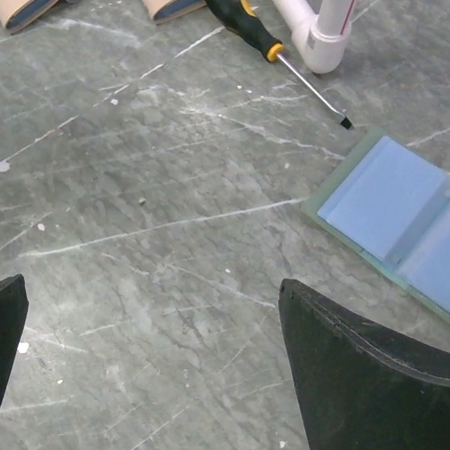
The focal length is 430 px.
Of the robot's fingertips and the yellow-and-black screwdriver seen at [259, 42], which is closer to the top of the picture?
The yellow-and-black screwdriver seen at [259, 42]
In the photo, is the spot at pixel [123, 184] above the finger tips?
Yes
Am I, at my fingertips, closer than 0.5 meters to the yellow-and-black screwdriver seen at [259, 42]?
Yes
